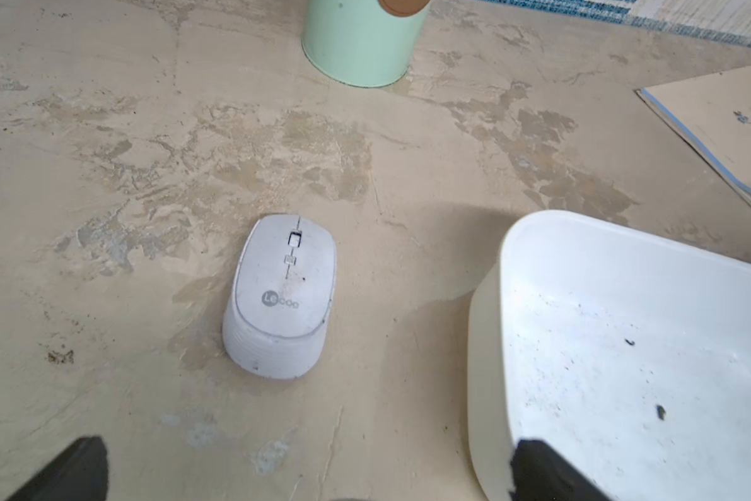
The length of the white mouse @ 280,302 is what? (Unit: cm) 9.1cm.
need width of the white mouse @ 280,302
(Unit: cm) 5.5cm.
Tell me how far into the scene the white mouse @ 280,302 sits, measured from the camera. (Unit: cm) 22.4cm.
